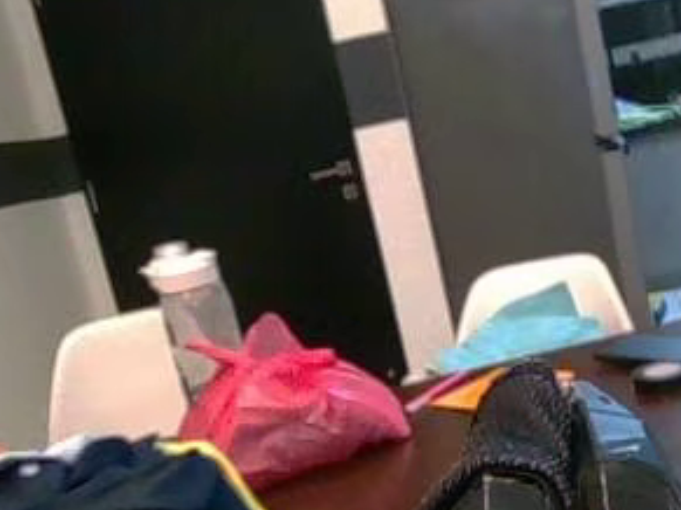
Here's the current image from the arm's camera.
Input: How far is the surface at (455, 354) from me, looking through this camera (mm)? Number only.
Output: 1390
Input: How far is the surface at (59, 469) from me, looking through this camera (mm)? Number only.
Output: 665
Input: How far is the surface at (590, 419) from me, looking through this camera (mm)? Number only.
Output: 92
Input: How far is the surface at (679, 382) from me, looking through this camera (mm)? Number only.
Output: 899
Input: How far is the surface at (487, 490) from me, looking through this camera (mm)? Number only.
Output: 82
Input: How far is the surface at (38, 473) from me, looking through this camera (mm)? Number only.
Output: 665
